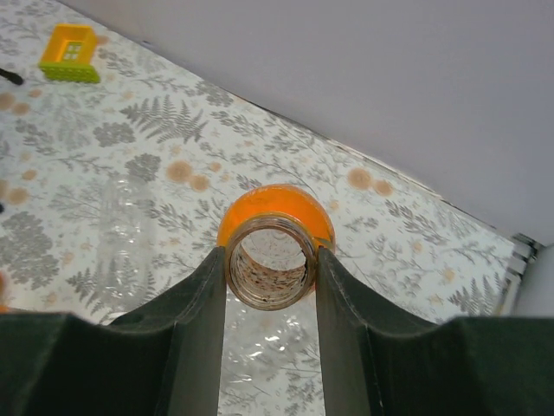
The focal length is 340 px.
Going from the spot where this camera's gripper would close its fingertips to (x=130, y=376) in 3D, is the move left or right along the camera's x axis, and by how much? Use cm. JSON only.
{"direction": "left", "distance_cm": 2.1}

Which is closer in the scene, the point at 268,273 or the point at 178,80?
the point at 268,273

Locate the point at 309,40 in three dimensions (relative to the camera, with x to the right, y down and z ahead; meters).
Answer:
(0.044, -0.236, 0.465)

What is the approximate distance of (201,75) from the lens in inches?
25.11

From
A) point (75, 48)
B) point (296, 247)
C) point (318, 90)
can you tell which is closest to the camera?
point (296, 247)

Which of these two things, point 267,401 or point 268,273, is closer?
point 268,273

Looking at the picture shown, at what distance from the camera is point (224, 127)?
23.11 inches

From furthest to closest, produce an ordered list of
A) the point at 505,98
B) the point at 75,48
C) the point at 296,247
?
the point at 75,48 > the point at 505,98 > the point at 296,247

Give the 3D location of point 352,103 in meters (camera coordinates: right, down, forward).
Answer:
(0.114, -0.163, 0.511)

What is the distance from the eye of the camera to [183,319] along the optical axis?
0.07 m

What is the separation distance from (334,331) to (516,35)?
1.277 feet

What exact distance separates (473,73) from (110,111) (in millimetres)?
561

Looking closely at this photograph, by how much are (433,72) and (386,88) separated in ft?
0.22

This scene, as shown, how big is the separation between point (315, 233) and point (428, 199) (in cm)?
44.8

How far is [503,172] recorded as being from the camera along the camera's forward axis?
0.46 m

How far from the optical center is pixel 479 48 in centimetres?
36.0

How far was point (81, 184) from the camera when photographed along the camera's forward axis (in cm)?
53.5

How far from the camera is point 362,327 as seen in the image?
0.216 feet

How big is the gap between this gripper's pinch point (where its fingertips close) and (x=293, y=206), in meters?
0.02

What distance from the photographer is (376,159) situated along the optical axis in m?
0.57

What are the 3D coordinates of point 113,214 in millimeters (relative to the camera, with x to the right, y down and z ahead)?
(-249, 4, 516)

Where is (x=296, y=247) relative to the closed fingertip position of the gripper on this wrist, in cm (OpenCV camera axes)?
(0.9, -0.4, -0.6)

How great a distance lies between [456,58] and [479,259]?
28.9 cm

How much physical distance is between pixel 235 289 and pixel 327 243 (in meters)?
0.05

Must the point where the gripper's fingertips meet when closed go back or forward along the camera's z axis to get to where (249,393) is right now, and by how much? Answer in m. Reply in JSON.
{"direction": "forward", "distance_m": 0.273}

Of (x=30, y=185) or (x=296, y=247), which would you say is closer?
(x=296, y=247)

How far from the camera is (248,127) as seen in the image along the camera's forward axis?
588 millimetres
